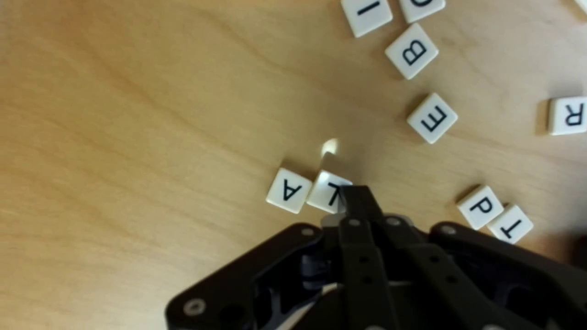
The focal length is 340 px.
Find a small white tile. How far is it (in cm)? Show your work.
Position in the image: (412, 51)
Opposite edges: (396, 66), (428, 36)
Apparent size = √((428 - 396)² + (66 - 36)²) = 44 px
True size ≈ 2.0 cm
Distance from the camera = focal length × true size / apparent size = 340 × 2.0 / 44 = 15.5 cm
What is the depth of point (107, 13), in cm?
14.9
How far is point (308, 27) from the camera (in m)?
0.155
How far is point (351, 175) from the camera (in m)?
0.174
